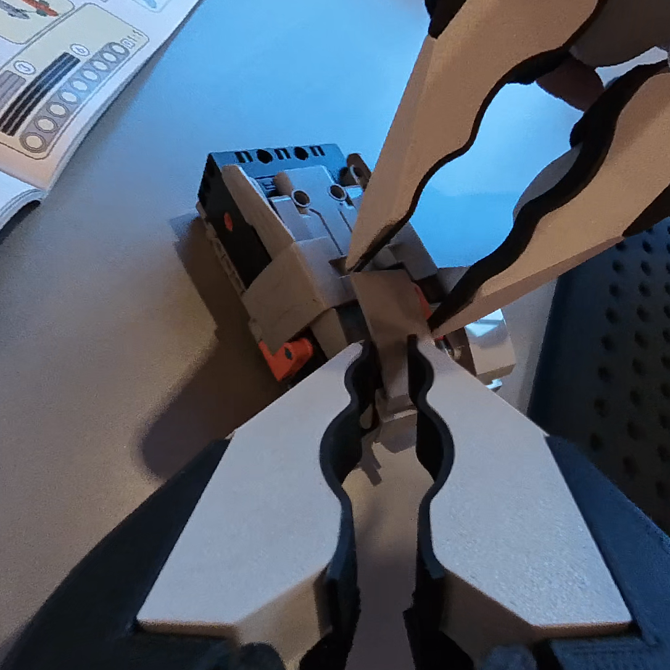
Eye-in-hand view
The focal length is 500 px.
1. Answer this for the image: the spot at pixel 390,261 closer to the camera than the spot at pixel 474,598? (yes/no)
No.
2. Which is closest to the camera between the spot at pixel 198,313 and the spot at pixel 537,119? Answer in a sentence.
Of the spot at pixel 198,313 and the spot at pixel 537,119, the shallower in depth is the spot at pixel 198,313.
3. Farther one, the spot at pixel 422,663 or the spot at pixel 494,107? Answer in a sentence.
Checking the spot at pixel 422,663 against the spot at pixel 494,107, the farther from the camera turns out to be the spot at pixel 494,107.
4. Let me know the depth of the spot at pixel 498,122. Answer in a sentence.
In camera coordinates, the spot at pixel 498,122 has a depth of 34.8 centimeters.
